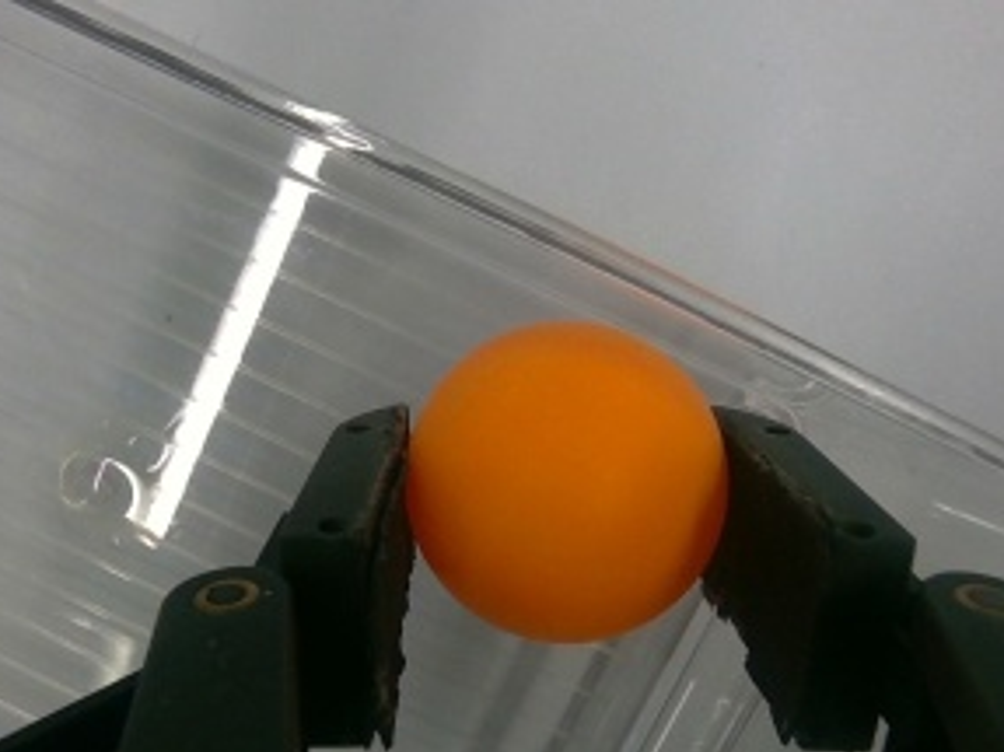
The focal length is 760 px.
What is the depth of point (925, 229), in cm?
14.8
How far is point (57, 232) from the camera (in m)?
0.160
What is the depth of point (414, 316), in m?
0.157
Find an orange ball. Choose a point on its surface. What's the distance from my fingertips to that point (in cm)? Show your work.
Where the fingertips would meet: at (558, 470), depth: about 11.4 cm
Orange ball: at (568, 456), depth: about 7.9 cm
Ahead = object depth - fingertip depth = 7.9 - 11.4 = -3.5 cm
Right of the fingertips: about -0.2 cm
Down from the fingertips: about -0.4 cm
Distance = sqrt(ahead^2 + right^2 + down^2) = sqrt((-3.5)^2 + (-0.2)^2 + (-0.4)^2) = 3.5 cm
